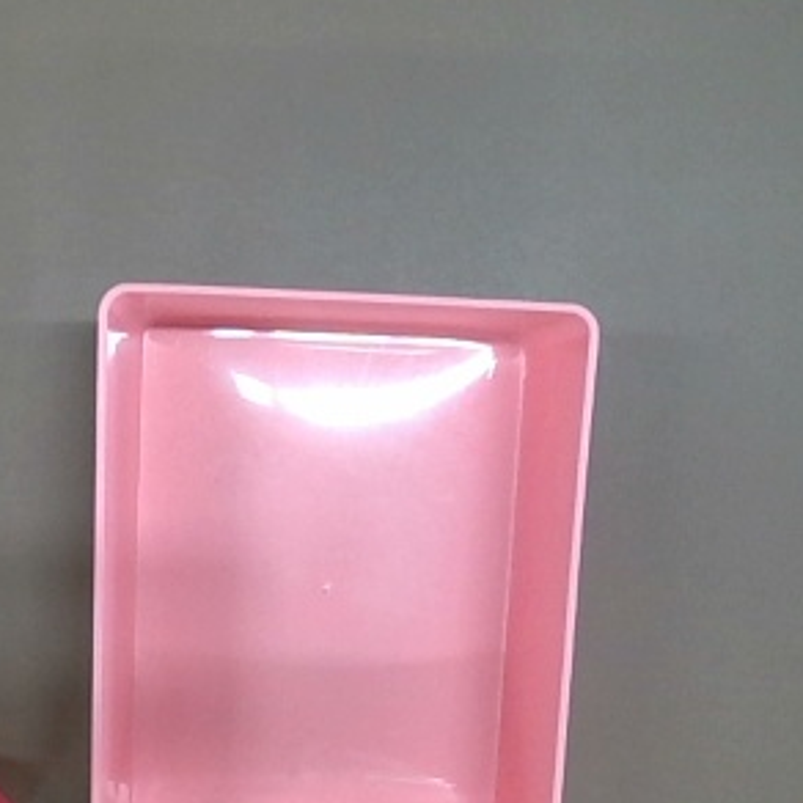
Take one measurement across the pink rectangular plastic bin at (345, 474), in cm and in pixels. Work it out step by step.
Physical size ~ 24.5 cm
Opposite edges: (97, 601), (573, 619)
Size in the image = sqrt((573 - 97)**2 + (619 - 601)**2) = 476 px
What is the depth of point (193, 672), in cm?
62.9
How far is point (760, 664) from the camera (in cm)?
63.4
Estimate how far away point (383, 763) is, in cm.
63.8
